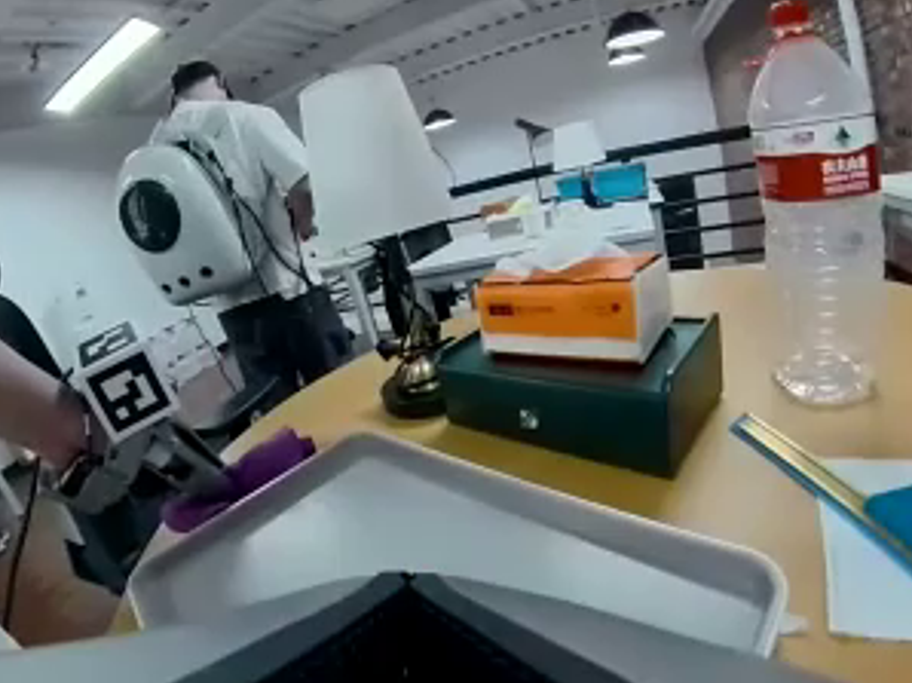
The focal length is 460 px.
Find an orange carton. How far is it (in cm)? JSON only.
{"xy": [595, 310], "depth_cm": 35.0}
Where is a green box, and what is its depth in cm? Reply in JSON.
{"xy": [616, 415], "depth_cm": 33.3}
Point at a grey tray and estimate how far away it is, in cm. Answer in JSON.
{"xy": [371, 506], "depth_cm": 37.4}
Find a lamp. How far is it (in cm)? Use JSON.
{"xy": [371, 173], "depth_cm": 43.6}
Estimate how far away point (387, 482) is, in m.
0.400
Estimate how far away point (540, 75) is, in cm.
465.3
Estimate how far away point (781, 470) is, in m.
0.284
